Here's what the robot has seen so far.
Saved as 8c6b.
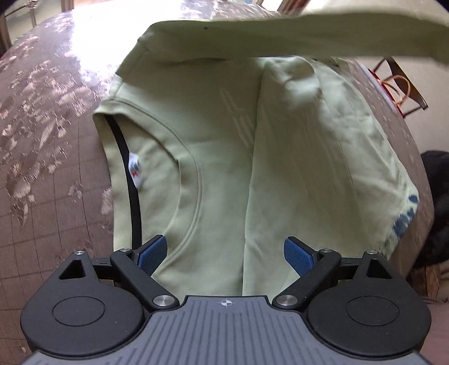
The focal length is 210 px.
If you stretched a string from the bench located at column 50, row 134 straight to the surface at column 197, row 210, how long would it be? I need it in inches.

Best guess: 8.2 in.

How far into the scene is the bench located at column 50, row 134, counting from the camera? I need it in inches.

Around 7.3 in.

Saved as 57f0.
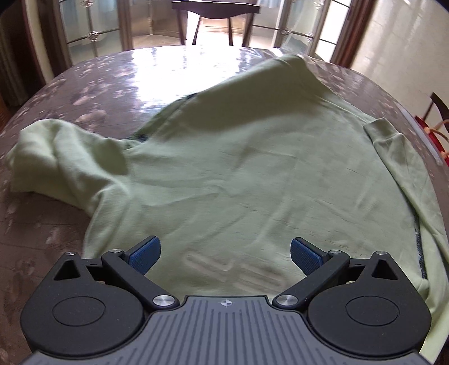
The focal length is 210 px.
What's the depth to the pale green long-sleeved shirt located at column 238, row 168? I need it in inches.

The depth is 10.6 in.

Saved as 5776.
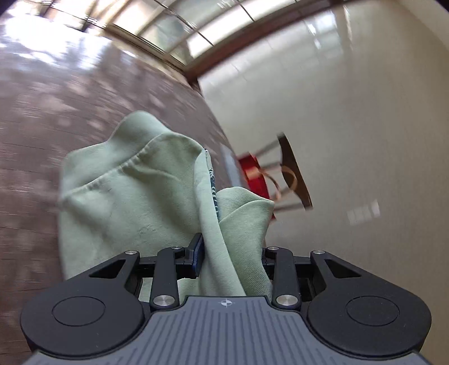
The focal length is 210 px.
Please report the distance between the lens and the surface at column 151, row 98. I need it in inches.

It's about 16.3 in away.

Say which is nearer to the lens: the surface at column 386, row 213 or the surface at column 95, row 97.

The surface at column 95, row 97 is nearer the lens.

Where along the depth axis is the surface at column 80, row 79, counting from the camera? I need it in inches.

About 10.1 in from the camera.

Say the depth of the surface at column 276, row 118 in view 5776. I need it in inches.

70.0 in.

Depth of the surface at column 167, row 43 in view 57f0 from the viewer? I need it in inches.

94.3 in from the camera.

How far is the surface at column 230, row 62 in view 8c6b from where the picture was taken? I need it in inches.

About 11.7 in.

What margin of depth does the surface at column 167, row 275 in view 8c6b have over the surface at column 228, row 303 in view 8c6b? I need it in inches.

Around 4.5 in, I think.

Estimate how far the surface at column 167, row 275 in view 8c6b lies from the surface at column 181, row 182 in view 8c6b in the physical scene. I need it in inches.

Roughly 3.6 in.

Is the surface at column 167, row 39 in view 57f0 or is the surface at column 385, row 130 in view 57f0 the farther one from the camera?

I think the surface at column 167, row 39 in view 57f0.

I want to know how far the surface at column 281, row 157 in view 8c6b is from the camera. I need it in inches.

About 10.3 in.

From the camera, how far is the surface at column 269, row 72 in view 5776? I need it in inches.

72.8 in from the camera.

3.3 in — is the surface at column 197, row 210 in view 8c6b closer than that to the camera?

no

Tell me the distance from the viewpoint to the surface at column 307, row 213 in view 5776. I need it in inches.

Looks like 61.5 in.

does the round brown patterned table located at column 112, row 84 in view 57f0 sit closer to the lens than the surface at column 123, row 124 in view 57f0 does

no

